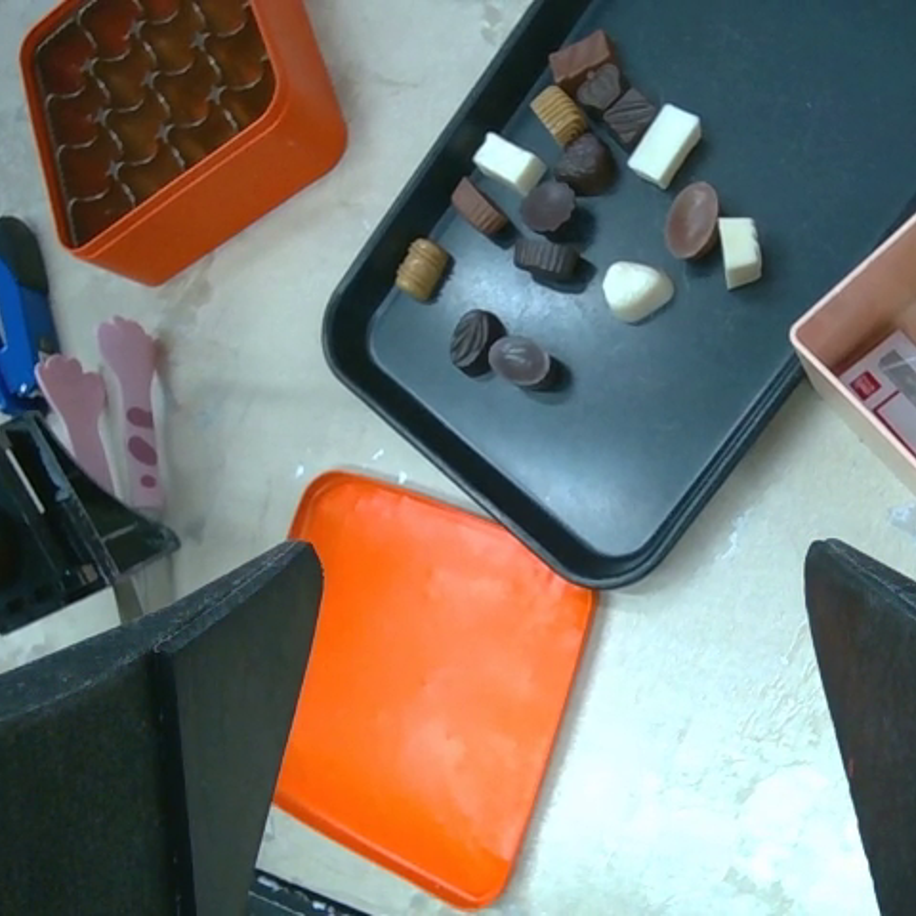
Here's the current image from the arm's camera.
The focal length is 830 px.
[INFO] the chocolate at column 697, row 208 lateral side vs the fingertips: right
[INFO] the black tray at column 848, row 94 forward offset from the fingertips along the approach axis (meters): 0.309
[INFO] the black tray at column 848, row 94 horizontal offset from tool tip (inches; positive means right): 5.4
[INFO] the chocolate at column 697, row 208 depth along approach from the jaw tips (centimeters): 26.2
